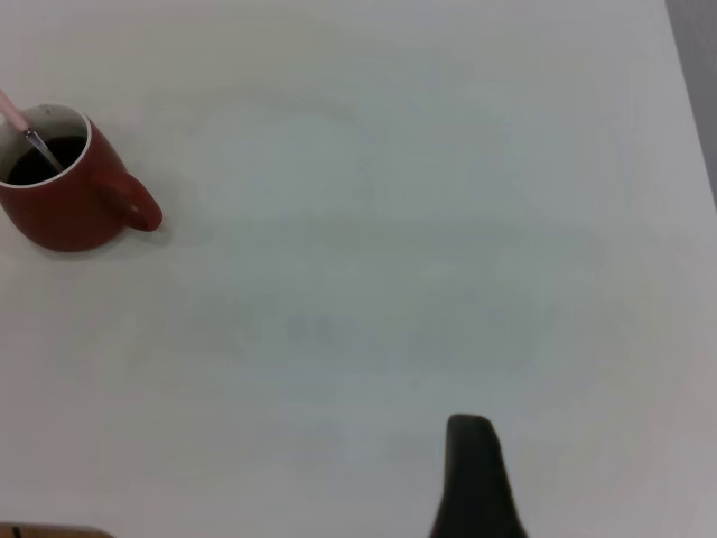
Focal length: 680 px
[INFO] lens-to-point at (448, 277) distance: 0.538 m
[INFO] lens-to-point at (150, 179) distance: 0.585 m
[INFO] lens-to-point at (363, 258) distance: 0.546 m
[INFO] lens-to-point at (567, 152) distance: 0.600 m
